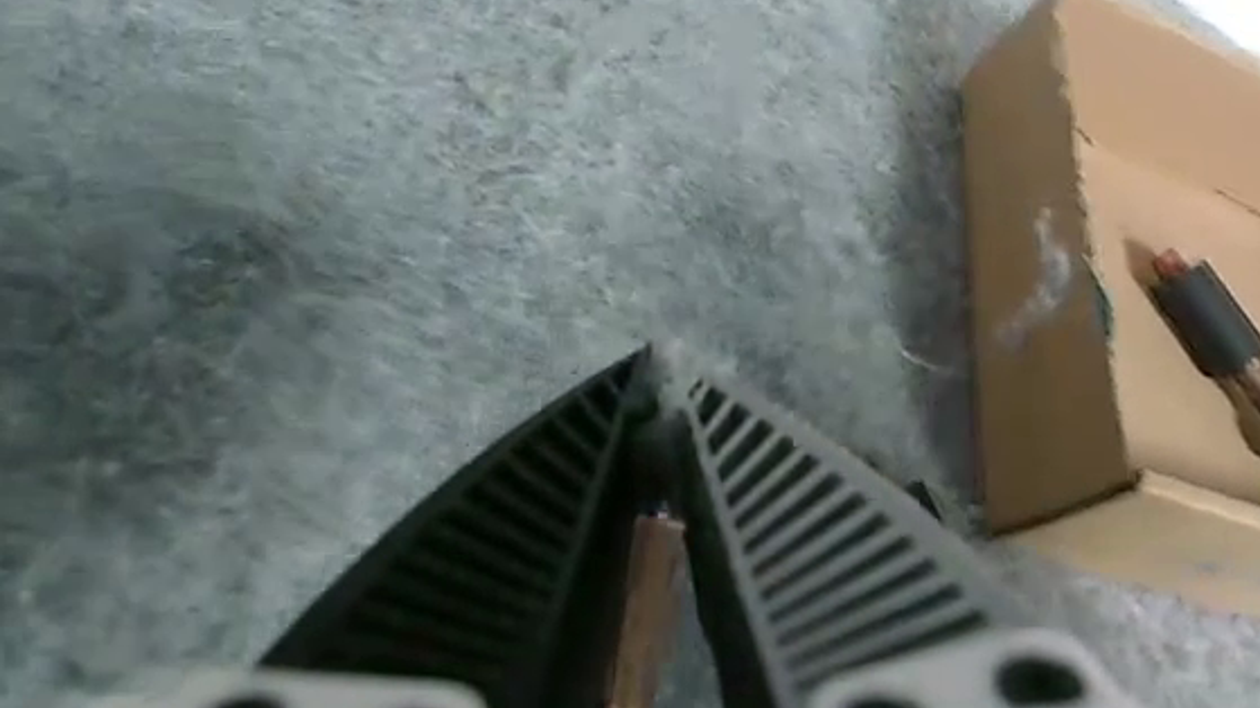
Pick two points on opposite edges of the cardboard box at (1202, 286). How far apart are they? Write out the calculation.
Real span ≈ 15.7 cm
Edge pixels: (1202, 41), (1202, 600)
Span in the image = 600 - 41 = 559 px
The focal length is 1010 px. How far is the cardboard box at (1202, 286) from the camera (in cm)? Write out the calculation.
Depth = focal length · real span / span in the image = 1010 · 15.7 / 559 = 28.4 cm
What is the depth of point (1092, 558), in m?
0.244
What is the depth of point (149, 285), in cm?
19.2
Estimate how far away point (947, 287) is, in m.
0.282
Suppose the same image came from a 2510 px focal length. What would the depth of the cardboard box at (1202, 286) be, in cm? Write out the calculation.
Depth = focal length · real span / span in the image = 2510 · 15.7 / 559 = 70.5 cm
